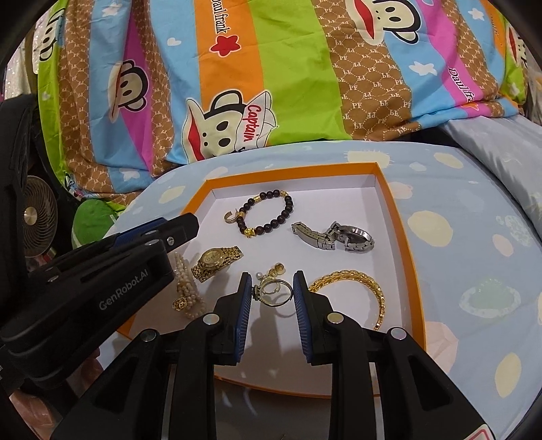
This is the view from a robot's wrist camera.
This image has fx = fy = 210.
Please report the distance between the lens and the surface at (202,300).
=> 15.9 centimeters
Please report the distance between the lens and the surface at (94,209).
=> 42.5 centimeters
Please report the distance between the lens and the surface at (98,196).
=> 44.1 centimeters
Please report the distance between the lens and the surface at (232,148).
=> 38.2 centimeters
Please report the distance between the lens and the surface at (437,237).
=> 14.3 centimeters
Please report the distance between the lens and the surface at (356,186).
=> 21.4 centimeters
